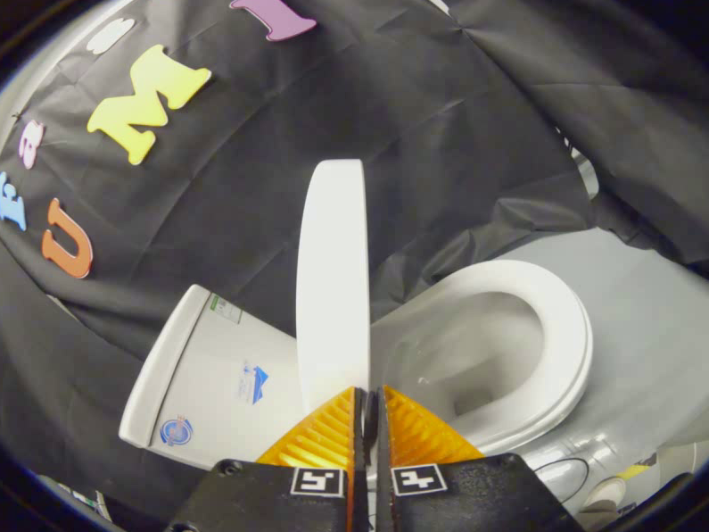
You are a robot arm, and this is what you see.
Question: Where in the image do you see the tank, and how far from the camera (in mm)?
Answer: 217,378, 390 mm

Question: Can you see the seat?
Answer: Yep.

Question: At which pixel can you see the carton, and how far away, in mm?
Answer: Can't see any carton.

